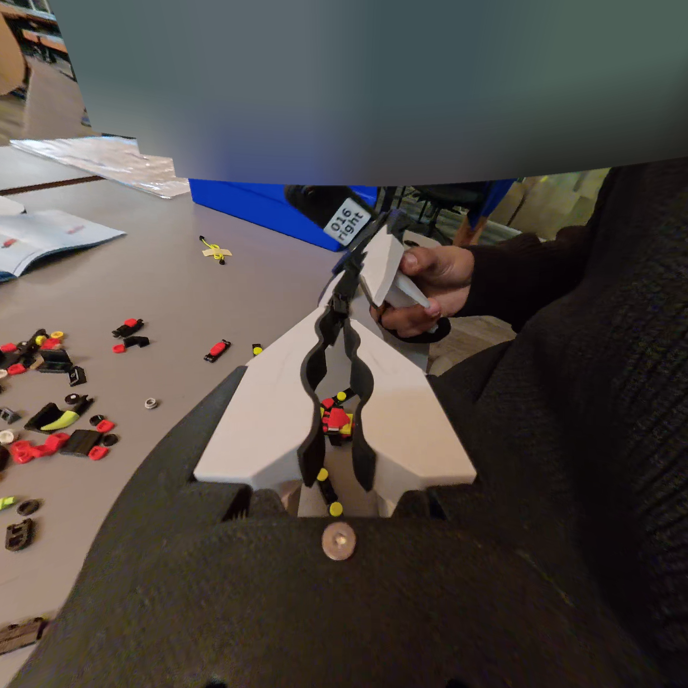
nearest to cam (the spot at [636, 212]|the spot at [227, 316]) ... the spot at [636, 212]
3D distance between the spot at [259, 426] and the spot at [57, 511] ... 176 mm
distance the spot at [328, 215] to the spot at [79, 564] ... 294 mm
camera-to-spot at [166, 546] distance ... 53 mm
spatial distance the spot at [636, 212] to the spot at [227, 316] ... 321 mm
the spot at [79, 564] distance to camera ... 147 mm
